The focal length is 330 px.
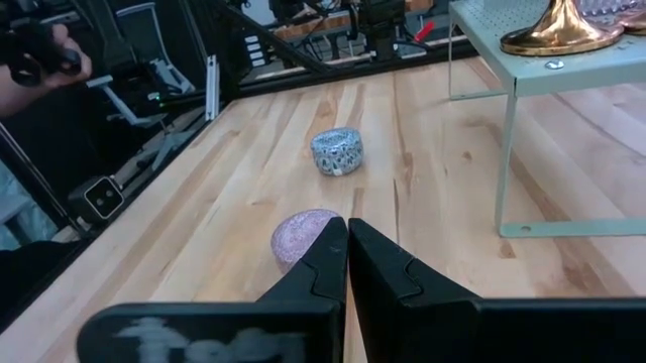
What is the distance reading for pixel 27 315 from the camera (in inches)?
12.32

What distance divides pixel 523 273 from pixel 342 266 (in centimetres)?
22.1

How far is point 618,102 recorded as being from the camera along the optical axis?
389mm

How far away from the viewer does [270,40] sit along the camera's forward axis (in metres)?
0.697

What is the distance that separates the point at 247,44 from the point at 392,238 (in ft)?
2.027

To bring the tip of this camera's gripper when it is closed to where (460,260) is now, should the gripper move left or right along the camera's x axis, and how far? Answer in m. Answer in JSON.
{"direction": "right", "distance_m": 0.098}

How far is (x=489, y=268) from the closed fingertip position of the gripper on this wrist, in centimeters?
18.3

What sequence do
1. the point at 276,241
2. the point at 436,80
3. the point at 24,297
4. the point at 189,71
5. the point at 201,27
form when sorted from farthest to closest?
the point at 189,71, the point at 201,27, the point at 436,80, the point at 24,297, the point at 276,241

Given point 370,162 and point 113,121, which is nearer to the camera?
point 370,162

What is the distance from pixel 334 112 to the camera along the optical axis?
562 mm

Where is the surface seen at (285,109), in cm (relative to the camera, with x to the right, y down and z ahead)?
(-7.0, -13.6, 63.2)

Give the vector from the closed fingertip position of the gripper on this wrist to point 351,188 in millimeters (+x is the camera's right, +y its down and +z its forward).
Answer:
(23, -10, 260)

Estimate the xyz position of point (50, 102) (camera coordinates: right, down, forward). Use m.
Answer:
(-1.670, -0.480, 2.006)

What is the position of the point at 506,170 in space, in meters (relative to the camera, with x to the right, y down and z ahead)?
(0.132, -0.007, 0.234)

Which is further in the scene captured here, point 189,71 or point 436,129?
point 189,71

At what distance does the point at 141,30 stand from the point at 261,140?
7.240 feet

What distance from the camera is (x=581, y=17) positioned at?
0.202m

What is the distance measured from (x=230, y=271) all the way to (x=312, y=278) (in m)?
0.258

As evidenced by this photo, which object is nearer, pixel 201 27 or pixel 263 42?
pixel 201 27

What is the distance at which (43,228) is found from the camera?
6.305 ft

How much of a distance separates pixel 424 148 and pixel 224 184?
0.263 metres

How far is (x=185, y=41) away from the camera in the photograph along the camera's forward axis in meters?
2.942

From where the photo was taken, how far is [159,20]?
2570mm

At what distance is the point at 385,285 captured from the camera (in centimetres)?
6.7

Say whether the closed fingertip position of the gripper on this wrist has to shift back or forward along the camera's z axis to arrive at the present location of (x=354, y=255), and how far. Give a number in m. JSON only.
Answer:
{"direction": "back", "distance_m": 0.019}

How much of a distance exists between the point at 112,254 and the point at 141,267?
2.28 inches

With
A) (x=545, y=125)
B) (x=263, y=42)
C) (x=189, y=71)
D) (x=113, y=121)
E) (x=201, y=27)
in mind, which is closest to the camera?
(x=545, y=125)
